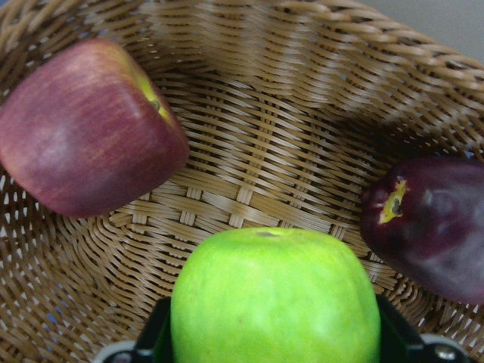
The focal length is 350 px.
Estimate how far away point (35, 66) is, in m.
0.160
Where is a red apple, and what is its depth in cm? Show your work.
Pixel: (93, 138)
Opposite edges: (38, 69), (133, 199)
Size in pixels = sqrt((133 - 38)^2 + (199 - 69)^2) = 161 px
Physical size ≈ 6.5 cm
Distance = focal length * physical size / size in pixels = 350 * 6.5 / 161 = 14.1 cm
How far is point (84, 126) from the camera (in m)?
0.137
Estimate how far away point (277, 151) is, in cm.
22.1
